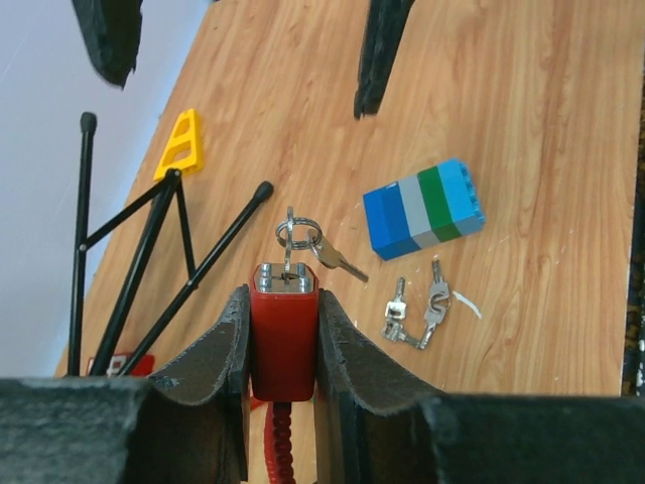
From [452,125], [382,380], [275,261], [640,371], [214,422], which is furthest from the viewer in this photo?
[275,261]

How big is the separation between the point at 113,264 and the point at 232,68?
0.383 m

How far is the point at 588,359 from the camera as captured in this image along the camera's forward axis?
1.070 ft

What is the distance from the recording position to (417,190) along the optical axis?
41.6 cm

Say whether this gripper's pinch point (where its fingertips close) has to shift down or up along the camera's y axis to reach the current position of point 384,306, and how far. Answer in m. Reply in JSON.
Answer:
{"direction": "down", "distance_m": 0.042}

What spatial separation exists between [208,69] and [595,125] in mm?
615

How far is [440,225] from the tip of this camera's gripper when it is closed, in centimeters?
27.1

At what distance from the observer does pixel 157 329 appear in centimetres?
49.0

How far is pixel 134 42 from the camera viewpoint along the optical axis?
0.380ft

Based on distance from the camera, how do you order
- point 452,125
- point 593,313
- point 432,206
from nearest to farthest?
point 593,313 < point 432,206 < point 452,125

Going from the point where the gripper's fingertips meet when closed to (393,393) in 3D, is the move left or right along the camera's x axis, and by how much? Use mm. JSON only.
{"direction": "right", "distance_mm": 18}

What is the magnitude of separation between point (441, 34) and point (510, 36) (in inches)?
3.16

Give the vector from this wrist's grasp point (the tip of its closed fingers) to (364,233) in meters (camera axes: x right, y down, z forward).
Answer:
(0.055, -0.028, 0.317)

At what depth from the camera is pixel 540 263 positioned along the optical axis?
0.368 metres

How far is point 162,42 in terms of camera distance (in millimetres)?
801

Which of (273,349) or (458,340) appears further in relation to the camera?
(458,340)

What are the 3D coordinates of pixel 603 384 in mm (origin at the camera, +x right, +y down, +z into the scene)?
(196, 100, 316)

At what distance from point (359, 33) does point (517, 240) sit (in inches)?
14.58

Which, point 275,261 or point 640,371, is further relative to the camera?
point 275,261

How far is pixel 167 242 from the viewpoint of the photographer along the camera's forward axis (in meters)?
0.628

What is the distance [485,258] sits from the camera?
0.392 metres

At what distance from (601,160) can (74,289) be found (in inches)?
20.84

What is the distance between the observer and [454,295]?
0.392m

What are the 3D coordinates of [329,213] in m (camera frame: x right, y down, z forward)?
(0.006, -0.032, 0.498)

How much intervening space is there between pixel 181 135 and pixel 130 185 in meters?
0.154

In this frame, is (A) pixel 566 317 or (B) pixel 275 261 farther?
(B) pixel 275 261

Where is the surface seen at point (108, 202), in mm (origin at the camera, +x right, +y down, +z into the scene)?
(-373, -69, 733)
